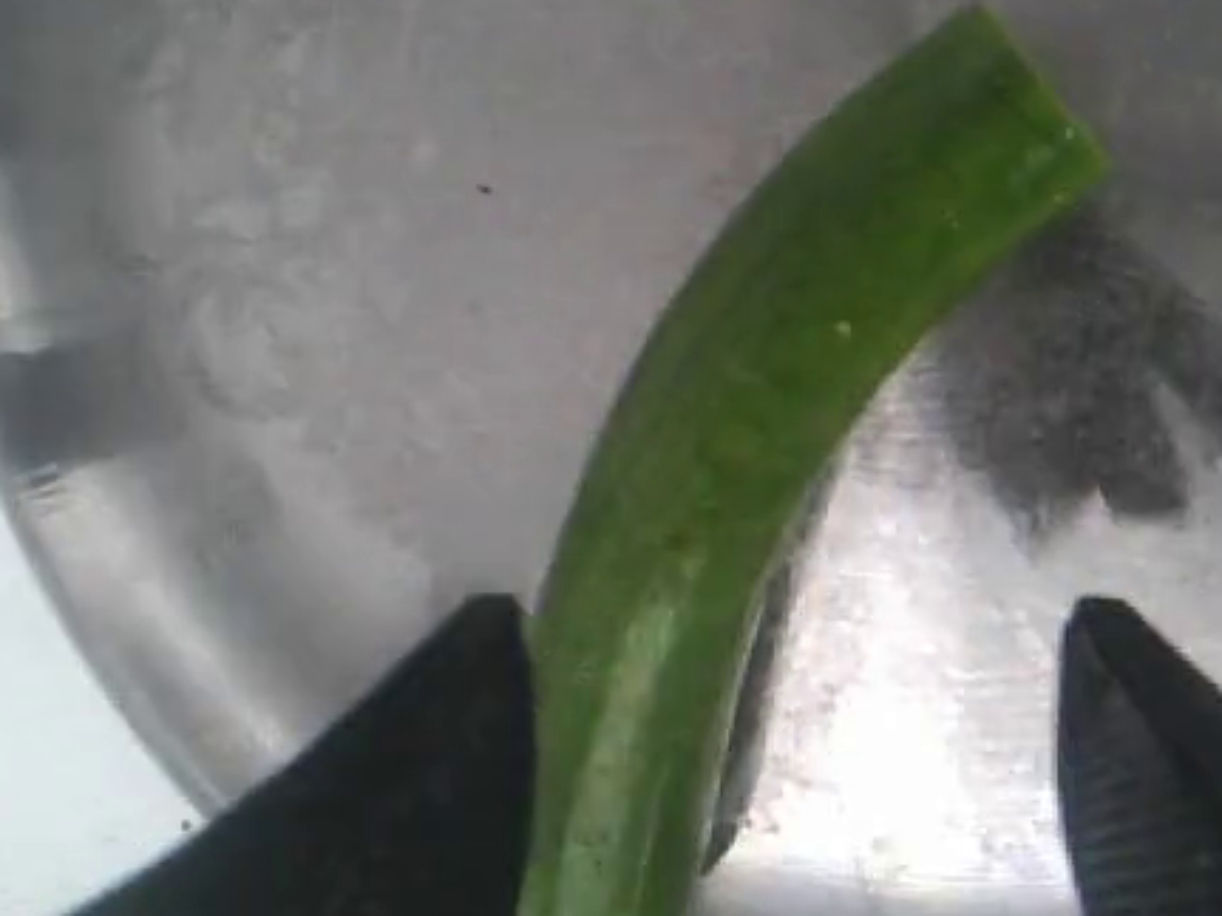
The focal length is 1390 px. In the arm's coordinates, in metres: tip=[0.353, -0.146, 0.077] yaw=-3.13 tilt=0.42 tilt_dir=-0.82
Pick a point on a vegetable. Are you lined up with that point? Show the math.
Vegetable: pixel (948, 154)
Where the gripper would land: (924, 554)
Gap right in the picture ≈ 0.008 m
Gap up in the picture ≈ 0.048 m
Picture right, in the arm's axes = (cos(yaw), sin(yaw)) = (cos(-3.13), sin(-3.13)) = (-1.000, -0.012)
Picture up, in the arm's axes = (-sin(yaw), cos(yaw)) = (0.012, -1.000)
Move = gap right · picture right + gap up · picture up = 0.008 · (-1.000, -0.012) + 0.048 · (0.012, -1.000) = (-0.007, -0.048) m
Target = tip + move = (0.353, -0.146) + (-0.007, -0.048) = (0.346, -0.194) m
Length of the move = √((-0.007)² + (-0.048)²) = 0.049 m
Lined up (within 0.02 m)? 0.049 ≥ 0.02, so no
